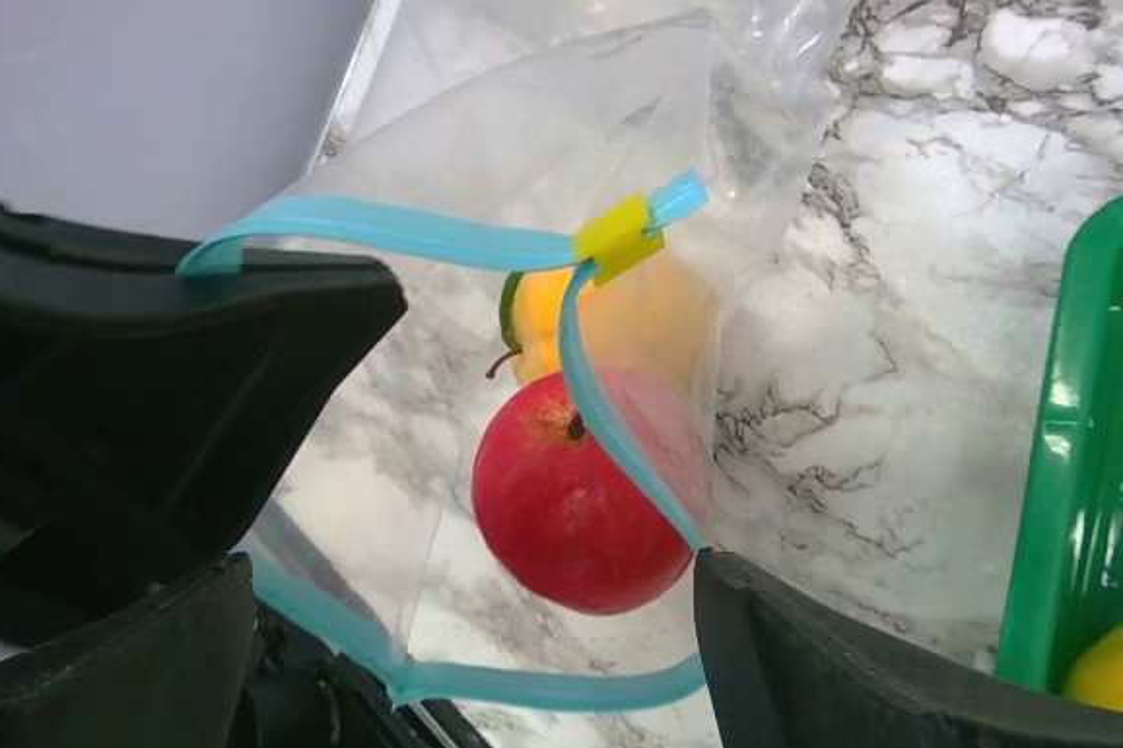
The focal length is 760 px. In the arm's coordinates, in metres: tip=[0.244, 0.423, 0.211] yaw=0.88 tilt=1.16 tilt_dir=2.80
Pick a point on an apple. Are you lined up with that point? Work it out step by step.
Apple: at (564, 519)
Going straight down, the gripper lands at: (804, 580)
Error right in the image: about -0.027 m
Error up in the image: about 0.018 m
Image right, in the arm's axes = (cos(yaw), sin(yaw)) = (cos(0.88), sin(0.88)) = (0.637, 0.771)
Image up, in the arm's axes = (-sin(yaw), cos(yaw)) = (-0.771, 0.637)
Move = error right * image right + error up * image up = -0.027 * (0.637, 0.771) + 0.018 * (-0.771, 0.637) = (-0.031, -0.009) m
Target = tip + move = (0.244, 0.423) + (-0.031, -0.009) = (0.213, 0.414) m
Distance to move = sqrt((-0.031)^2 + (-0.009)^2) = 0.032 m
Lined up (within 0.02 m)? 0.032 >= 0.02, so no
